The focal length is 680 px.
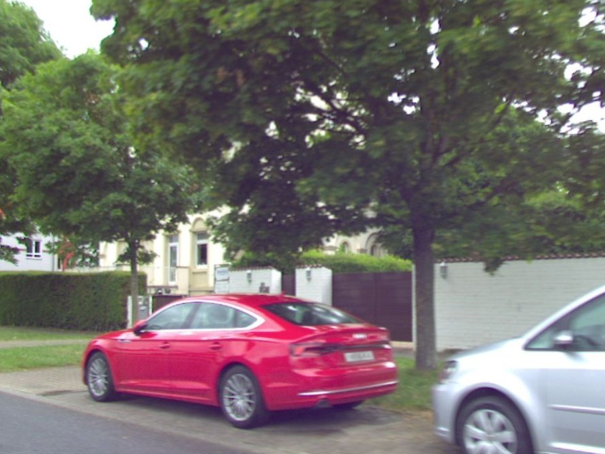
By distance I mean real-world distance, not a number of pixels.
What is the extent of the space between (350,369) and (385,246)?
3.65m

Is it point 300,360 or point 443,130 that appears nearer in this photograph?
point 300,360

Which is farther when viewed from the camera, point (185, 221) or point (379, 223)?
point (185, 221)

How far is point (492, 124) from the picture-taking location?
24.6ft

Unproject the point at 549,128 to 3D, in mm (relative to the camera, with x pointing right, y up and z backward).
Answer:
(3619, 1405, -9843)

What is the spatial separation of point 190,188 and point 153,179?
82 centimetres

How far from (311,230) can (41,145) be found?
787 cm

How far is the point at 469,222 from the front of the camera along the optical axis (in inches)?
377

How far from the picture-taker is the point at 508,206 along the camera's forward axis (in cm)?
889

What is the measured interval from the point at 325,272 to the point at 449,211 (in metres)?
8.27

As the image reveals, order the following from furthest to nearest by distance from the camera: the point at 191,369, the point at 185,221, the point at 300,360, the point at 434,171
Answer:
the point at 185,221
the point at 434,171
the point at 191,369
the point at 300,360

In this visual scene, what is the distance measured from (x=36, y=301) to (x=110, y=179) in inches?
641

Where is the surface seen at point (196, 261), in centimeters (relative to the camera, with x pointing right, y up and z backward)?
(-523, -168, -3440)

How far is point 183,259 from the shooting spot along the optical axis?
3478cm

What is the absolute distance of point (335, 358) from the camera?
6703mm

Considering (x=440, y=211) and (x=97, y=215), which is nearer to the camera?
(x=440, y=211)

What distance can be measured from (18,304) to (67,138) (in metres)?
17.7

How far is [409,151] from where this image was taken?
7441mm

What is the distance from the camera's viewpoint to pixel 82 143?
14.3 m

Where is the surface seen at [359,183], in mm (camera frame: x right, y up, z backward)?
(676, 491, -7950)

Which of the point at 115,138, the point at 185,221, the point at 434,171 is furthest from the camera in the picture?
the point at 185,221

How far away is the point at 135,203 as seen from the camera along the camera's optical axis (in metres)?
14.7

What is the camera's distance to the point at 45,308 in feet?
92.8
